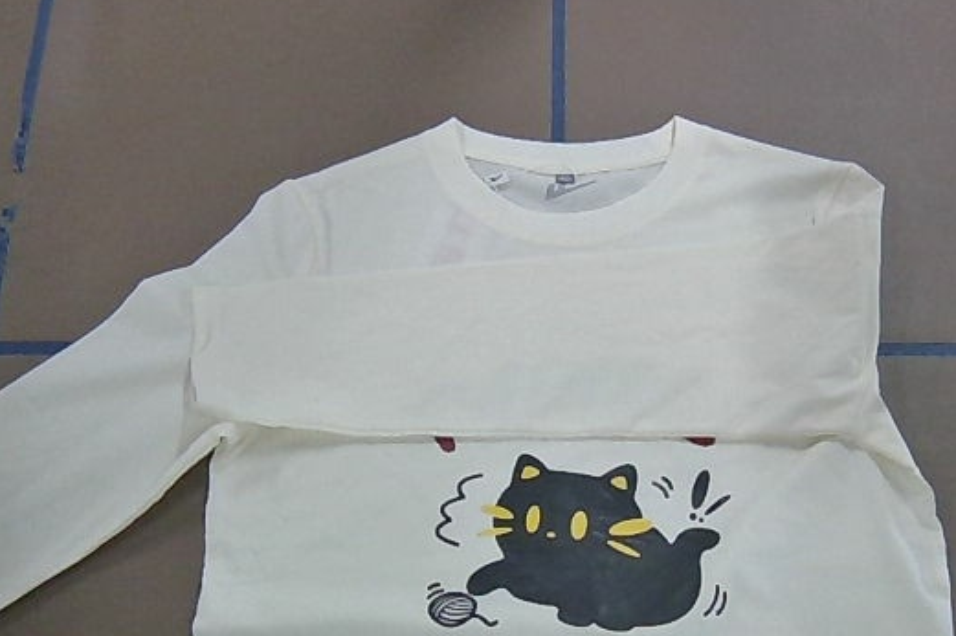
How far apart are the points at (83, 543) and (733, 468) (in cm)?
43.1
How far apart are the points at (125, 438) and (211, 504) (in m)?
0.079
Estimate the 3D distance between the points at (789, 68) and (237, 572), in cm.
56.0
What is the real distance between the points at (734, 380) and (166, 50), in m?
0.510
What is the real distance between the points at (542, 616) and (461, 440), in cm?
13.9
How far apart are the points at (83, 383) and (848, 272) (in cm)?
53.4
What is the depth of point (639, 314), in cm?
90.4
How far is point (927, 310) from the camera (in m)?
0.911
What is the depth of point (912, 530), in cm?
85.0
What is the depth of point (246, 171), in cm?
94.6
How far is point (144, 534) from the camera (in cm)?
85.0
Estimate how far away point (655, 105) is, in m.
0.973
